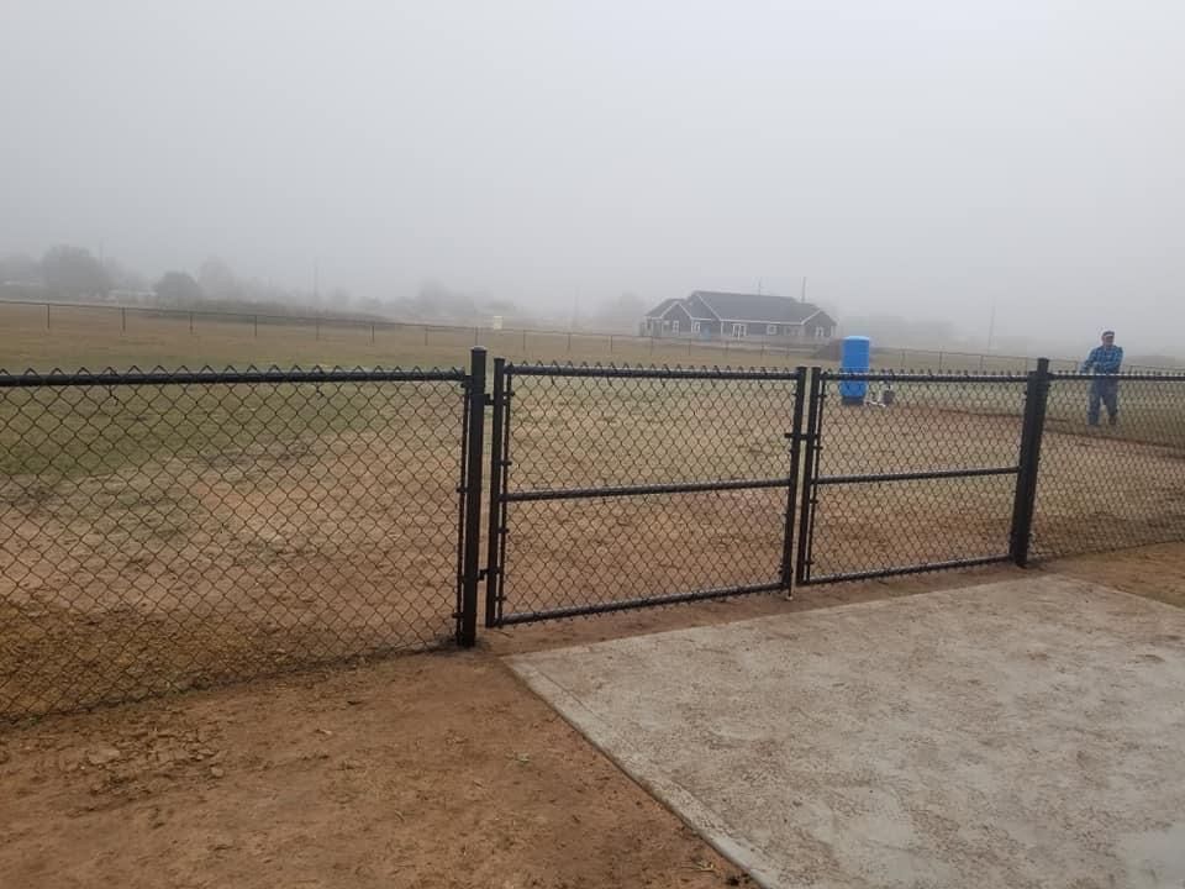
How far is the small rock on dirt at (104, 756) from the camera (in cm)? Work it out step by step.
Edge pixels: (87, 759), (121, 754)
Actual span ~ 13.0 cm
Apparent span = sqrt((121 - 87)**2 + (759 - 754)**2) = 34 px
Focal length ~ 940 px
Depth = focal length * actual span / apparent span = 940 * 13.0 / 34 = 359.4 cm
